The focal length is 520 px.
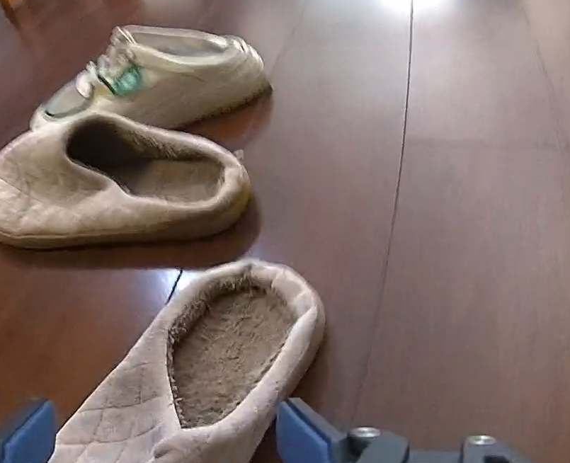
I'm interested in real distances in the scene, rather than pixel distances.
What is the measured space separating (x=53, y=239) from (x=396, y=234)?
10.39 inches

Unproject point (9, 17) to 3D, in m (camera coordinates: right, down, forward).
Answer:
(-0.579, -0.498, 0.985)

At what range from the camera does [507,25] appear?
522mm

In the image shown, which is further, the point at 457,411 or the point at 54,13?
the point at 54,13

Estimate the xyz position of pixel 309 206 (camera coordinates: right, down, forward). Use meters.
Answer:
(0.018, -0.018, 0.384)

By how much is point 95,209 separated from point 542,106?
38.8cm

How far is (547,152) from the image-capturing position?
1.244 feet

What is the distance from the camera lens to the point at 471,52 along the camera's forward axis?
19.34 inches

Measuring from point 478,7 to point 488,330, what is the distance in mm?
435

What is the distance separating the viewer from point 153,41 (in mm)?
463

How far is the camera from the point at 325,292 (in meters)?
0.329

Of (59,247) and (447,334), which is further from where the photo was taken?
(59,247)

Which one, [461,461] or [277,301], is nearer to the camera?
[461,461]

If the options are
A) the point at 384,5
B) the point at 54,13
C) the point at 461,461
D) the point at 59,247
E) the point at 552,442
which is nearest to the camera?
the point at 461,461

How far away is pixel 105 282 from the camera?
0.368m

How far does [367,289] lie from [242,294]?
0.260 feet

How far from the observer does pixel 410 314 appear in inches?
12.07

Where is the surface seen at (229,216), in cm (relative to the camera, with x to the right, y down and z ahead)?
(-4.0, -1.1, 37.3)

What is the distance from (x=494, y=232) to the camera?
13.27 inches

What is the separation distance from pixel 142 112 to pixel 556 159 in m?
0.351

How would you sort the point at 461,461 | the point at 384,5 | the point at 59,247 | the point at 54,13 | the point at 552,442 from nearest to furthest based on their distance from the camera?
the point at 461,461 → the point at 552,442 → the point at 59,247 → the point at 384,5 → the point at 54,13

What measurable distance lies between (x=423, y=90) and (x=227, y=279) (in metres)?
0.272

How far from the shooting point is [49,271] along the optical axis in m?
0.389
